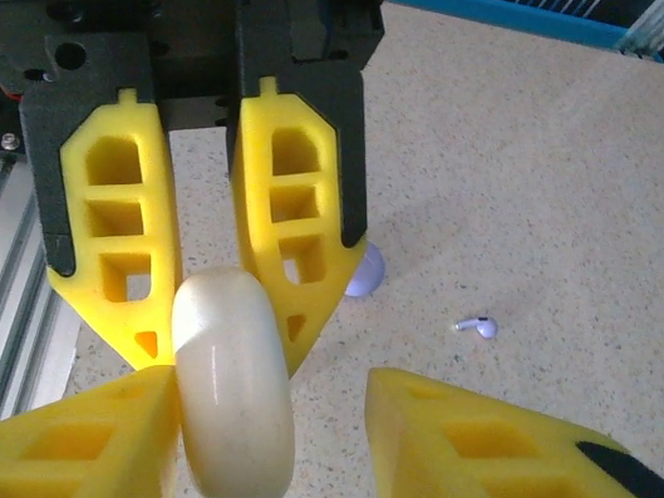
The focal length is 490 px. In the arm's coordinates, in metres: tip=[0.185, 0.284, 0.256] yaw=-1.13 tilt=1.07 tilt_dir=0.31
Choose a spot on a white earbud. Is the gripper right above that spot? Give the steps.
White earbud: pixel (485, 324)
Where the gripper would land: (275, 391)
Gap right in the image ≈ 0.226 m
Gap up in the image ≈ 0.115 m
Image right, in the arm's axes = (cos(yaw), sin(yaw)) = (cos(-1.13), sin(-1.13)) = (0.427, -0.904)
Image up, in the arm's axes = (-sin(yaw), cos(yaw)) = (0.904, 0.427)
Move = gap right * image right + gap up * image up = 0.226 * (0.427, -0.904) + 0.115 * (0.904, 0.427) = (0.200, -0.155) m
New position = tip + move = (0.185, 0.284) + (0.200, -0.155) = (0.385, 0.129) m
Length of the move = sqrt(0.200^2 + (-0.155)^2) = 0.253 m
Lined up (within 0.02 m)? 0.253 >= 0.02, so no
